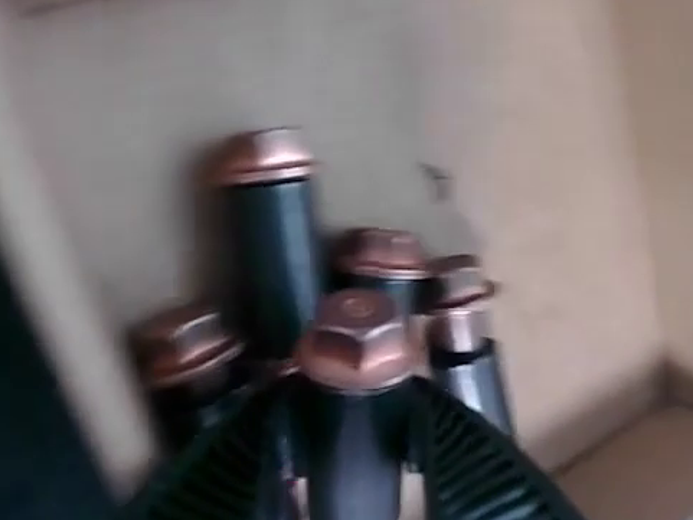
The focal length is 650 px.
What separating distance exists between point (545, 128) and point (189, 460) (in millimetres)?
124

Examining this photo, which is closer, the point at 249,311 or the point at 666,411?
the point at 249,311

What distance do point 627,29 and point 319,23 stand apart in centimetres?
8.7

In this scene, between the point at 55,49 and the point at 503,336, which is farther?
the point at 503,336

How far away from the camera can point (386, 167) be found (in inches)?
6.03

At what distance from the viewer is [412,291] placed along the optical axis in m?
0.135

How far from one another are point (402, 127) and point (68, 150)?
72 millimetres

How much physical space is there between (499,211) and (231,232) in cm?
7.3

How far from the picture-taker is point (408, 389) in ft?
0.367

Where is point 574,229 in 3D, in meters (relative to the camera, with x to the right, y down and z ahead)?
(0.064, -0.008, 0.181)

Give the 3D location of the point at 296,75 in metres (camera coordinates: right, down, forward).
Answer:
(-0.011, -0.039, 0.141)

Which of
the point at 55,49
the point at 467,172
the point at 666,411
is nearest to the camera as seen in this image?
the point at 55,49

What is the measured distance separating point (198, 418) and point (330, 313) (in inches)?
1.61

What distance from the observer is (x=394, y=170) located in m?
0.154

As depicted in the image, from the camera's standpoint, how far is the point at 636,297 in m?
0.195

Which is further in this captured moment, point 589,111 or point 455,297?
point 589,111

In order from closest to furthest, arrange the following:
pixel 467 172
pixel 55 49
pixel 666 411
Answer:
pixel 55 49 < pixel 467 172 < pixel 666 411

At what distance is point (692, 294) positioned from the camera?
0.621 ft

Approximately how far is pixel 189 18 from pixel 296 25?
0.022 m

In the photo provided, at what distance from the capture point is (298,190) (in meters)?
0.127

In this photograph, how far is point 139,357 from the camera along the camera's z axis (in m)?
0.131

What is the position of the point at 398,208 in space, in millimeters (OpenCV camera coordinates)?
(12, -12, 156)

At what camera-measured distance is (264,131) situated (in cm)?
12.8
